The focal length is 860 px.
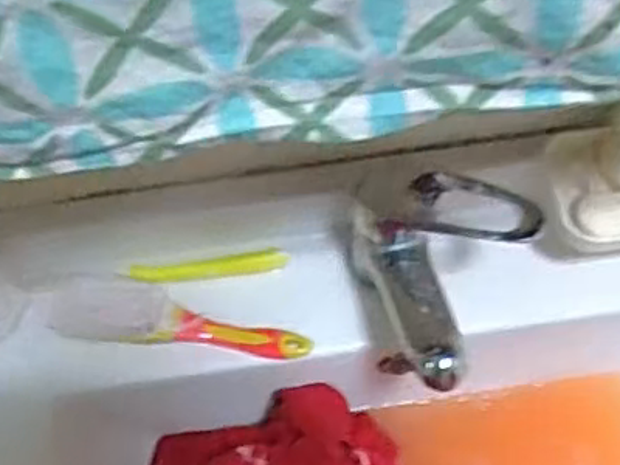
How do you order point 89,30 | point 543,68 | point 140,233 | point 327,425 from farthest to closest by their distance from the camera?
point 140,233 → point 327,425 → point 543,68 → point 89,30

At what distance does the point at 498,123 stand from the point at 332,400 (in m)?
0.220

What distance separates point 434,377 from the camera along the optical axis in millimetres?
480

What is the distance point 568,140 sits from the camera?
0.582m

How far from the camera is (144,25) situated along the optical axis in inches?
10.17

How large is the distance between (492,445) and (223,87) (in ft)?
1.409

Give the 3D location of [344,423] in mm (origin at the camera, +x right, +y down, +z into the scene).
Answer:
(23, 125, 560)

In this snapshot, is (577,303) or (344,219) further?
(577,303)

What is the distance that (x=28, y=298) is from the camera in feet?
1.949

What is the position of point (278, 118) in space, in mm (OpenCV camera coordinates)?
(-11, -39, 299)

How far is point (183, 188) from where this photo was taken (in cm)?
60.0

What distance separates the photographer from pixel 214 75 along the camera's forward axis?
27.9cm

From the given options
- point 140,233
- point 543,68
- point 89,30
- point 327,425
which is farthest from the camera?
point 140,233

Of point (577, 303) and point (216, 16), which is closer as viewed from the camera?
point (216, 16)

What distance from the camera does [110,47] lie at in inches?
10.29

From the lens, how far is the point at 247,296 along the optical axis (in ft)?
2.316

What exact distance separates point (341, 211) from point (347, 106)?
26.1cm

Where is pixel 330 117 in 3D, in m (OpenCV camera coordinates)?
(0.007, -0.040, 0.299)

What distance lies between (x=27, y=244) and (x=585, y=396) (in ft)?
1.330

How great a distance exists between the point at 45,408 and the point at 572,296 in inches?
15.14

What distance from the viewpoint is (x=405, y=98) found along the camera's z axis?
29.7 cm

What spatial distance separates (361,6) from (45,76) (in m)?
0.100

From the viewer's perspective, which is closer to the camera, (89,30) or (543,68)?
(89,30)
